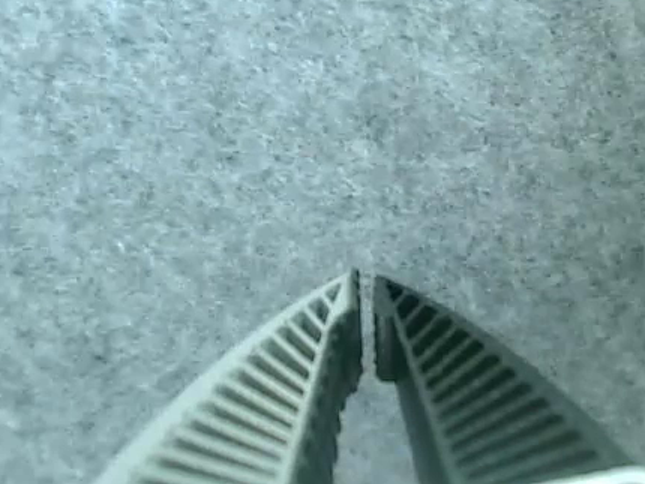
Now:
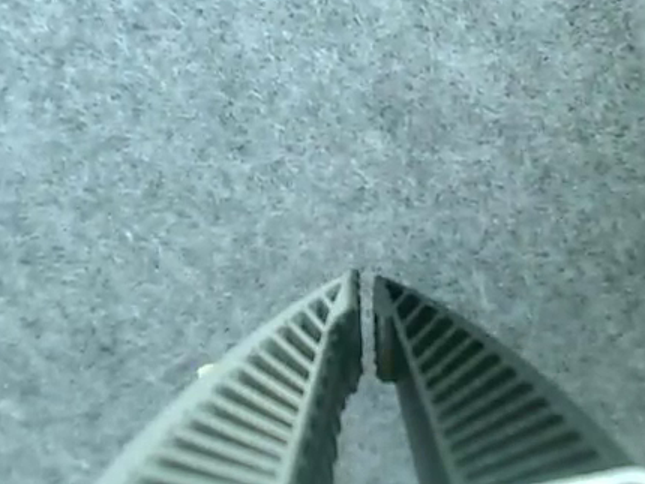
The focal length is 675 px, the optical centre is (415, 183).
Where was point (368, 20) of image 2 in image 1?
[353, 31]
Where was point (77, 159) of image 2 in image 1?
[68, 171]
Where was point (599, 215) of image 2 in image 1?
[585, 220]
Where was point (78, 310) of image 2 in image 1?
[71, 320]
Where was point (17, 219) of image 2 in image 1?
[9, 231]
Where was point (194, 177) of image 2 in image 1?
[184, 187]
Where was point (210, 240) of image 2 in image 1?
[201, 249]
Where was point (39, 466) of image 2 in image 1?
[34, 476]
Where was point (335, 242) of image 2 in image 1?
[324, 249]
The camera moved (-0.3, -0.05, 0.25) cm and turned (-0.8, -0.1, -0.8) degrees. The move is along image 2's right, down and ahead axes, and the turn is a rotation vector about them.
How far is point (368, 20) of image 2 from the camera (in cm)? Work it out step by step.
Same point in image 1: (353, 31)
Lens distortion: small
Without the rotation = (353, 31) rotated by (0.8, 0.1, 0.8) degrees = (356, 20)
Disparity in x = 356 - 368 = -12 px
Pixels from centre = 356 - 415 = -59 px
Depth = (focal length * move right - pixels from centre * move ahead) / disparity = (675 * (-0.3) - (-59) * 0.25) / (-12) = (-202.5 - (-14.75)) / (-12) = -187.75 / (-12) = 15.6 cm
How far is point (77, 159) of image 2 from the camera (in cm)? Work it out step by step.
Same point in image 1: (68, 171)
Lens distortion: small
Without the rotation = (68, 171) rotated by (0.8, 0.1, 0.8) degrees = (70, 157)
Disparity in x = 70 - 77 = -7 px, too small to triangulate
Depth by eye ≈ 14.8 cm
